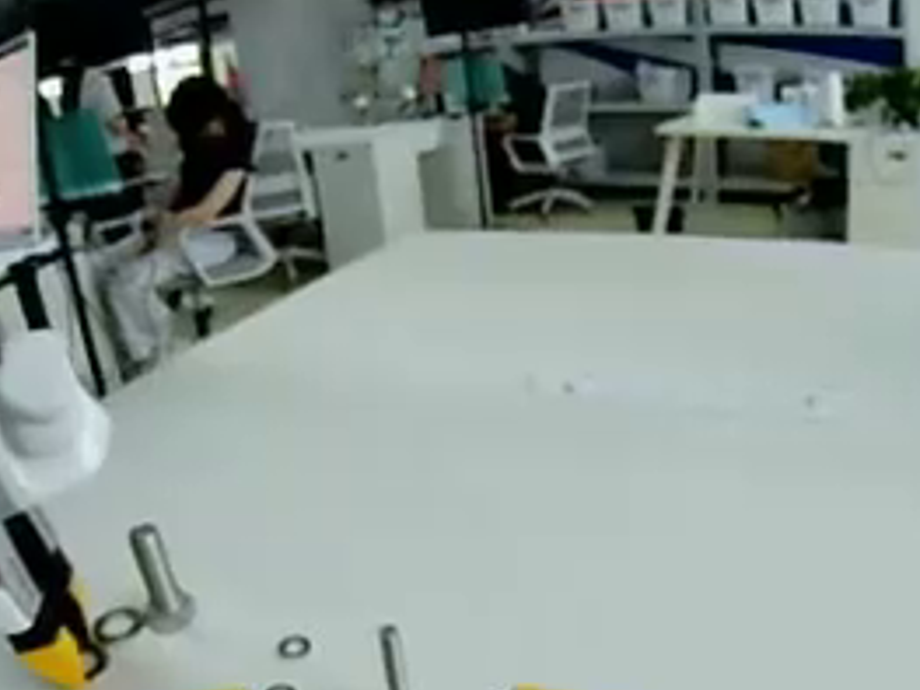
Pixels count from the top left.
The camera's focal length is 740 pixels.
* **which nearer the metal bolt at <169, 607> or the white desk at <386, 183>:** The metal bolt.
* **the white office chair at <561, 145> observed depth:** 4.461 metres.
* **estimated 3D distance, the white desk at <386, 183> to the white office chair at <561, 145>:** 1.544 metres.
